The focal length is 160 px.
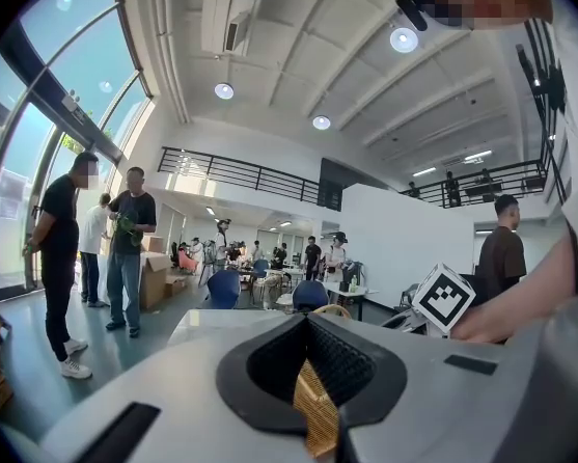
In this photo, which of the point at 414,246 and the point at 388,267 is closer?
the point at 414,246

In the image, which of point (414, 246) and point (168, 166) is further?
point (168, 166)

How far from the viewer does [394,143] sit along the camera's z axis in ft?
17.509

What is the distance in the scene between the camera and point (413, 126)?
4.181 metres

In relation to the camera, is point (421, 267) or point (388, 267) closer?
point (421, 267)

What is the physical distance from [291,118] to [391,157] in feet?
15.744

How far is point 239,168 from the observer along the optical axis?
15.002 feet

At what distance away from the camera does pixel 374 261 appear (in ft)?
12.279

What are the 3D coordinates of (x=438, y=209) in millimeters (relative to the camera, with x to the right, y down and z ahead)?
(3029, -504, 2407)

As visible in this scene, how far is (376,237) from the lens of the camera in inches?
151.00

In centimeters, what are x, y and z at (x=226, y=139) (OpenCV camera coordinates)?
(-198.9, -290.3, 447.9)

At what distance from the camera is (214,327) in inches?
27.38

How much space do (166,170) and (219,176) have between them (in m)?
1.609

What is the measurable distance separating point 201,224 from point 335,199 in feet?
20.195

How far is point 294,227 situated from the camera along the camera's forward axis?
6.839 m

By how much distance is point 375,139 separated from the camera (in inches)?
211.97

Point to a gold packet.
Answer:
(317, 417)

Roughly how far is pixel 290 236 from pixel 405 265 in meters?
4.829
